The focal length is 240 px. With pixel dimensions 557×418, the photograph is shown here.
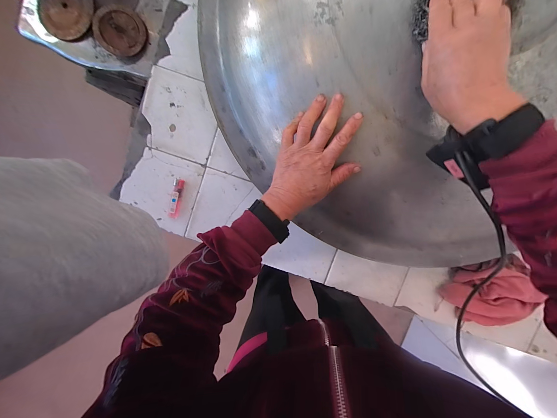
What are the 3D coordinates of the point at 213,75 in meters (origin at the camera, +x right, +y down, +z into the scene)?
(-0.106, -0.219, 0.397)

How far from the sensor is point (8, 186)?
93 mm

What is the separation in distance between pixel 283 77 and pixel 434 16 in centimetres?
17.5

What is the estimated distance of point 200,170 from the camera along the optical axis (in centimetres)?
47.9

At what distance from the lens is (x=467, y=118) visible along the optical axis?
0.231m

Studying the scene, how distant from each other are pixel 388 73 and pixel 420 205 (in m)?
0.184

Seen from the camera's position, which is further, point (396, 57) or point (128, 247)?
point (396, 57)

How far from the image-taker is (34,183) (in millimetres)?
104

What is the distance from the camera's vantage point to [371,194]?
351 millimetres

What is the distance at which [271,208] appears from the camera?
0.311 meters

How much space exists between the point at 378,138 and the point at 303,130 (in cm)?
10.2

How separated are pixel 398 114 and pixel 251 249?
0.255m

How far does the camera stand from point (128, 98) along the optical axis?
0.754 m

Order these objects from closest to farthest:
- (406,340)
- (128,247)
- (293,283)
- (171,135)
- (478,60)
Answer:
(128,247)
(478,60)
(171,135)
(293,283)
(406,340)

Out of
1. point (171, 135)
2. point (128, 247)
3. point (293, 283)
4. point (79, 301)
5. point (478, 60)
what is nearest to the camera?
point (79, 301)

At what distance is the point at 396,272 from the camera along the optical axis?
49.4 cm

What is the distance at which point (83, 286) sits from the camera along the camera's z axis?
0.082 metres

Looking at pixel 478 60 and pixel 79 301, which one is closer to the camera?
pixel 79 301

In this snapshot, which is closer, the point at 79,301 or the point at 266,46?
the point at 79,301

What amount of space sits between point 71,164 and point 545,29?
0.488m

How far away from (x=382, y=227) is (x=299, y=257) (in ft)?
0.585

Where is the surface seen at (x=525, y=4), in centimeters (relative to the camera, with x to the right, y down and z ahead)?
(28.6, -23.7, 28.1)

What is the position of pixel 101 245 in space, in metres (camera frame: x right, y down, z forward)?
(-0.069, 0.014, 0.095)
